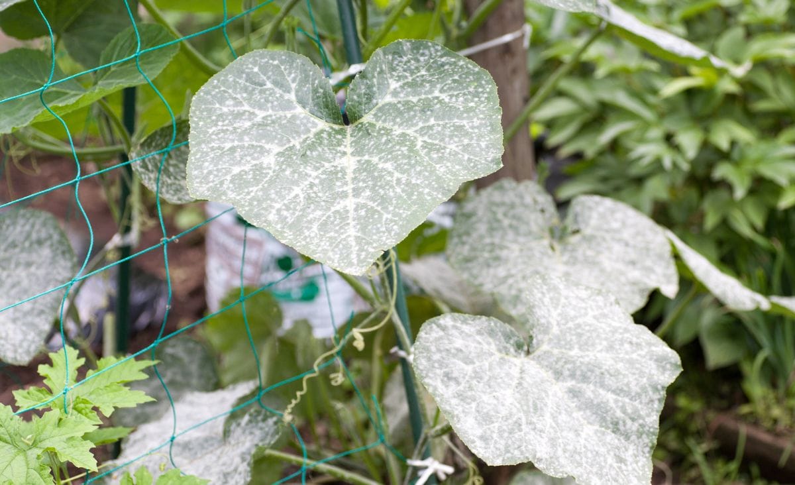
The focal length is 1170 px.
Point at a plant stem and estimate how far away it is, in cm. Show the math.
Pixel: (322, 468)
Endpoints: (265, 450), (377, 484)
Size in the image = sqrt((377 - 265)**2 + (484 - 450)**2) = 117 px
Real size ~ 9.9 cm
Distance = focal length * real size / size in the image = 1170 * 9.9 / 117 = 99.0 cm
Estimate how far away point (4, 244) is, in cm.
96.3
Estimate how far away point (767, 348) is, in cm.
144.2
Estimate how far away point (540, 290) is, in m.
0.915
